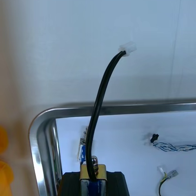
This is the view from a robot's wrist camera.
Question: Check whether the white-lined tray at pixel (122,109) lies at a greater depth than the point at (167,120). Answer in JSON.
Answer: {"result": false}

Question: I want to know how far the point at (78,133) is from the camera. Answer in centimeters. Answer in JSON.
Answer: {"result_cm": 22.4}

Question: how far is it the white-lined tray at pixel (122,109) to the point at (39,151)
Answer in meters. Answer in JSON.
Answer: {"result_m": 0.116}

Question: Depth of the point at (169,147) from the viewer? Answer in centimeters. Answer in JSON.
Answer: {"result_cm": 24.4}

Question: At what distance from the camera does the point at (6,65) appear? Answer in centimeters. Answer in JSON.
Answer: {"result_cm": 19.1}

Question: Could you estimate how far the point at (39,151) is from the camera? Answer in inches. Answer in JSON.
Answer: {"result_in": 7.7}

